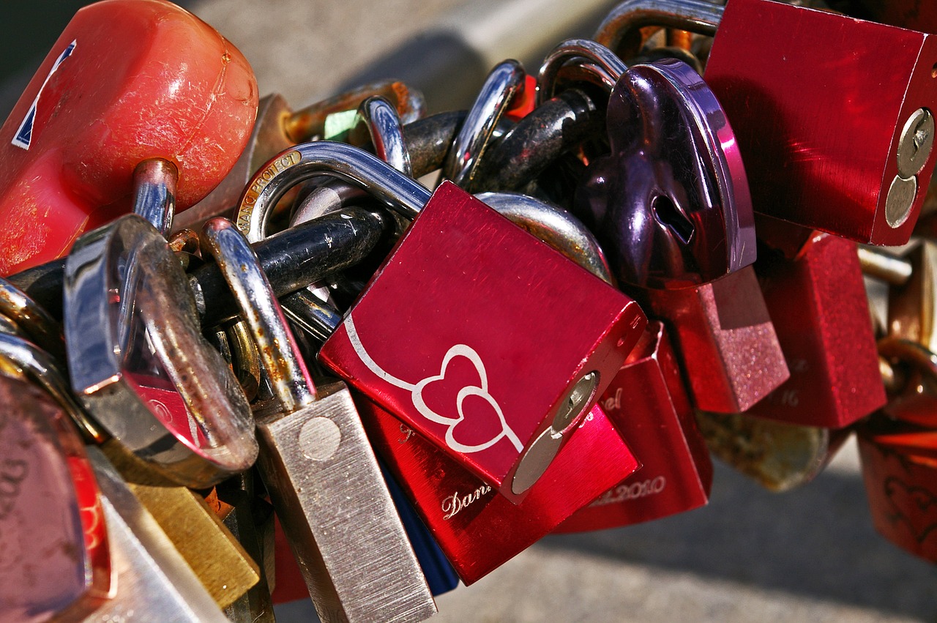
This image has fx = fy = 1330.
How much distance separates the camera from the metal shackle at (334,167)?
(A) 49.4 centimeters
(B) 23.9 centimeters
B
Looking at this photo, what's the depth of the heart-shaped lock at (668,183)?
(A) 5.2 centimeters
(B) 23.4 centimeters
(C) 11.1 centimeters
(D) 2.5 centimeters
B
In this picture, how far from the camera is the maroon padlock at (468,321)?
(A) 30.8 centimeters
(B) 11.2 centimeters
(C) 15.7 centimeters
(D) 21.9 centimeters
D
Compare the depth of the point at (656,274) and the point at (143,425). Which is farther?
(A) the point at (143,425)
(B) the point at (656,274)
B
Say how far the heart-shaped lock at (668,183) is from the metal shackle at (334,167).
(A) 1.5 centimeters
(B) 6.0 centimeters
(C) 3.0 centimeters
B
